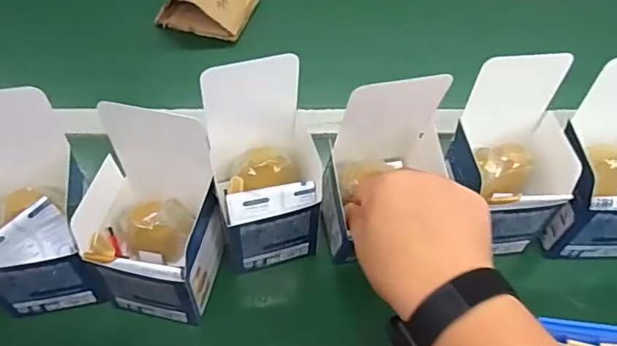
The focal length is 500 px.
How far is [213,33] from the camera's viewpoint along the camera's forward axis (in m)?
0.675

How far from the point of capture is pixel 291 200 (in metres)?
0.435

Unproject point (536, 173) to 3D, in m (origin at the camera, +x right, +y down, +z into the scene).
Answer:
(0.216, 0.000, 0.477)

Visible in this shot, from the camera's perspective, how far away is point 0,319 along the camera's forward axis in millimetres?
435

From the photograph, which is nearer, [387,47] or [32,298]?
[32,298]

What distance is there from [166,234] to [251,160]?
0.101m

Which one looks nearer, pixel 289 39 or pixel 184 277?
pixel 184 277

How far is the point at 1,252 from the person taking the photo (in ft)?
1.253

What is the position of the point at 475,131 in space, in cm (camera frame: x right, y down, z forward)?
(15.4, -3.9, 46.5)

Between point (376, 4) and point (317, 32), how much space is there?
116mm

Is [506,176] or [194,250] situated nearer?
[194,250]

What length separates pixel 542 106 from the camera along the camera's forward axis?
45.4 cm

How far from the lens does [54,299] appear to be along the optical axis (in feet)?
1.423

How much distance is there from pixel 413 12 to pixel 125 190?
0.665 meters

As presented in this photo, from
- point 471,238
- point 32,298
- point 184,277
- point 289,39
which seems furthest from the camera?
point 289,39

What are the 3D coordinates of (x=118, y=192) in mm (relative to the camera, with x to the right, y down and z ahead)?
(-157, 16, 414)

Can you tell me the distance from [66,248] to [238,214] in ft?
0.443

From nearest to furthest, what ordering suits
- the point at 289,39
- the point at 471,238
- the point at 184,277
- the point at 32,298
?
the point at 471,238 < the point at 184,277 < the point at 32,298 < the point at 289,39

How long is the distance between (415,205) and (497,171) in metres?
0.162

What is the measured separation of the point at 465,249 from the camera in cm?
31.4

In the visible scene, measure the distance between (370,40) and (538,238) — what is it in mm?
535

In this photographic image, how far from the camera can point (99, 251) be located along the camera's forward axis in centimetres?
39.6

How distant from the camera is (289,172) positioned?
465 mm
